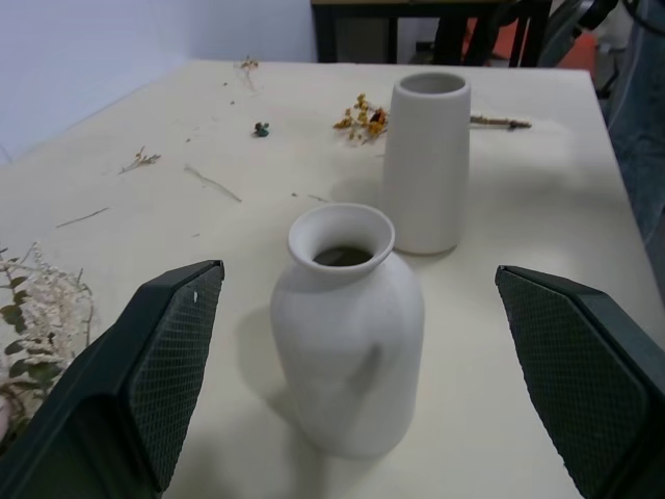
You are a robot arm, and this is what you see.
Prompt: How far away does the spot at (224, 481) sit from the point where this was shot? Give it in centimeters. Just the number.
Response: 21.3

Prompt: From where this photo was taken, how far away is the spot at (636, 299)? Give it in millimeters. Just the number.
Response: 290

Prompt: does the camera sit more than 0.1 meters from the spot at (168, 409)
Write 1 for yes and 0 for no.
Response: 0

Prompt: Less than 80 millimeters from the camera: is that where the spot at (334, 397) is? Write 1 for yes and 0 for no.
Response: 0

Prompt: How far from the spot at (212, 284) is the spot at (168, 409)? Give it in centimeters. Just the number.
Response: 3.3

